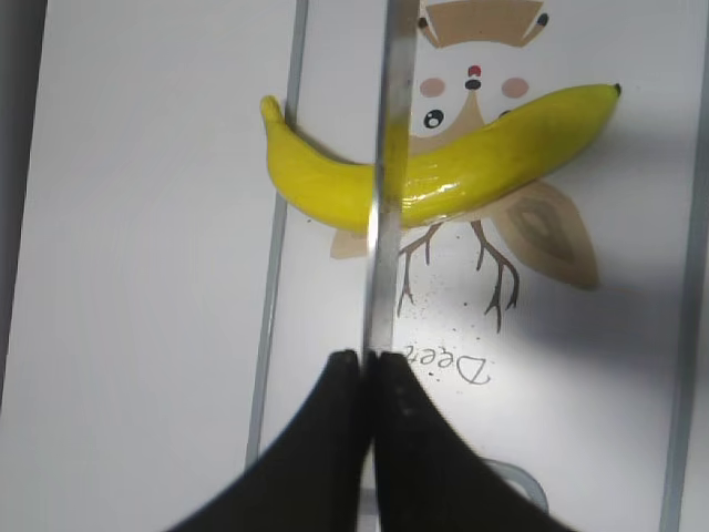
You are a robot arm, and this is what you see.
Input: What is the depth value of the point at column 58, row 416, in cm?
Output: Somewhere near 37.9 centimetres.
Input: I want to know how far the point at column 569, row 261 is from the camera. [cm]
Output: That's 26.8 centimetres.
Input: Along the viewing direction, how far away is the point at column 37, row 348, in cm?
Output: The point at column 37, row 348 sits about 38.7 centimetres away.
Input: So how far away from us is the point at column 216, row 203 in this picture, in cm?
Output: Estimated at 34.0 centimetres.
